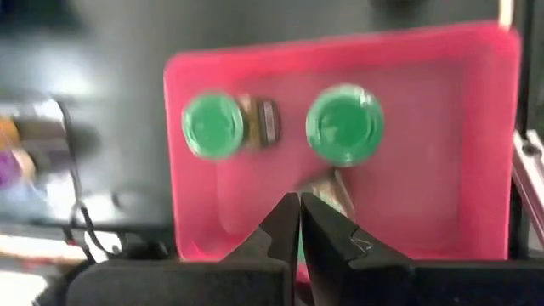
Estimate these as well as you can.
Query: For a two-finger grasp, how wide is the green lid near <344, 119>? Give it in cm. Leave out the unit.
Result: 4.4
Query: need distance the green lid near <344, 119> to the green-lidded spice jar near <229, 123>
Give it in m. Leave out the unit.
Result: 0.074
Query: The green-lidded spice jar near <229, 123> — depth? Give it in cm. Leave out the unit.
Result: 18.2
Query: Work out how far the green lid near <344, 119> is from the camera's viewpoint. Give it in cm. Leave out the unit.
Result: 16.1
